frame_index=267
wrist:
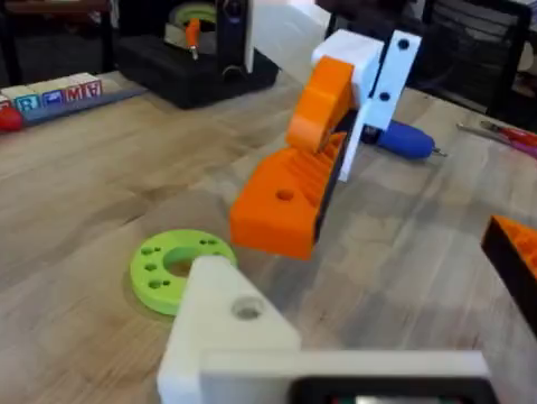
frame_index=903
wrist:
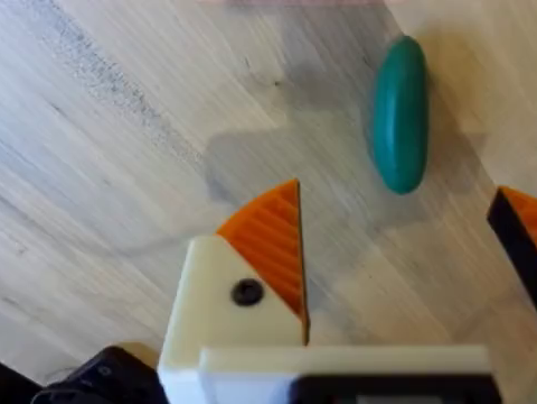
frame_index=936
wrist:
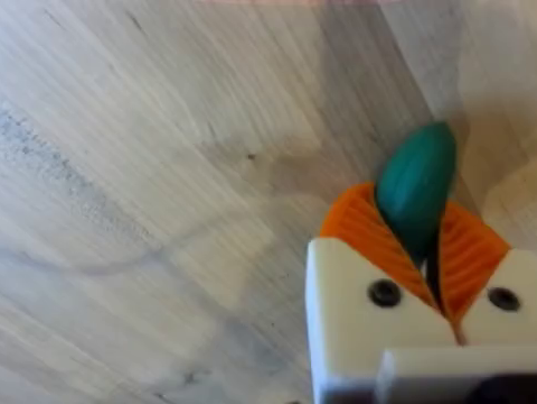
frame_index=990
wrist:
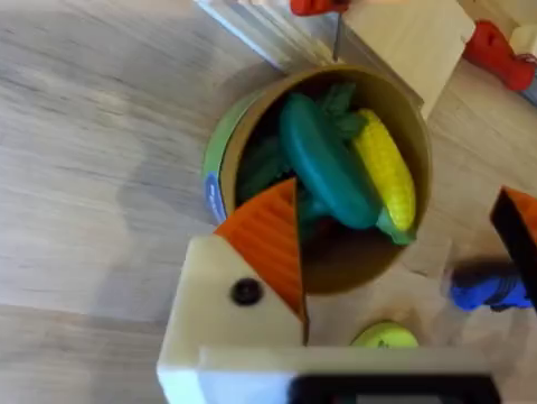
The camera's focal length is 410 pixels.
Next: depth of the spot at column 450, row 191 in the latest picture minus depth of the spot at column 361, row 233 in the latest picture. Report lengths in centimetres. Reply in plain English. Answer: I'd say 10.0 centimeters.
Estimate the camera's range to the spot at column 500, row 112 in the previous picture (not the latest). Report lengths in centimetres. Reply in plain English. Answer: I'd say 17.6 centimeters.
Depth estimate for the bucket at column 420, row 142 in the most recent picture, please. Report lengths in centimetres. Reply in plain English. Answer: I'd say 26.4 centimeters.
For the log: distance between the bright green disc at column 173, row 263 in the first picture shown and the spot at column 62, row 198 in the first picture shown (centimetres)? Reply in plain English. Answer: It's about 15.1 centimeters.
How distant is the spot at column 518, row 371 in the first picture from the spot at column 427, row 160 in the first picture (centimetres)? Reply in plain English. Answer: ~36.7 centimeters
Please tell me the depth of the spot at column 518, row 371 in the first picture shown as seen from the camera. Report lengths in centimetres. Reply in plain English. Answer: I'd say 33.3 centimeters.
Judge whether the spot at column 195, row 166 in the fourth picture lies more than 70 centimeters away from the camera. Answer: No.
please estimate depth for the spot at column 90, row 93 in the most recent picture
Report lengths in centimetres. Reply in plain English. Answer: I'd say 27.0 centimeters.
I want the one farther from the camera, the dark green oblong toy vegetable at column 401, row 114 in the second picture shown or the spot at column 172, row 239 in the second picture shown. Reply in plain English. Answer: the spot at column 172, row 239 in the second picture shown
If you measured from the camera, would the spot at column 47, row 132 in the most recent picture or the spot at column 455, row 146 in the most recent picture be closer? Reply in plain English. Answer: The spot at column 47, row 132 in the most recent picture sits closer.
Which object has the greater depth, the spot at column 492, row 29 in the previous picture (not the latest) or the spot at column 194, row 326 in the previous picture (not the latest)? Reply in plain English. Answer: The spot at column 194, row 326 in the previous picture (not the latest), I'd say.
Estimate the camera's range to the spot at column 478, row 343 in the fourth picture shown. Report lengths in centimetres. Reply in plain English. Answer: 45.3 centimeters, roughly.
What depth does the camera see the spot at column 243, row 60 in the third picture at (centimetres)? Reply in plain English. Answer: Looks like 16.5 centimeters.
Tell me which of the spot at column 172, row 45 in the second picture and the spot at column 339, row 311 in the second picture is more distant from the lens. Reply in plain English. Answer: Farther: the spot at column 339, row 311 in the second picture
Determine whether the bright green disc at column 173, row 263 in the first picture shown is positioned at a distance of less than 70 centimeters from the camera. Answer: Yes.
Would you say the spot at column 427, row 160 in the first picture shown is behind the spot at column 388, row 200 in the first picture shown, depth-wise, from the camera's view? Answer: Yes.
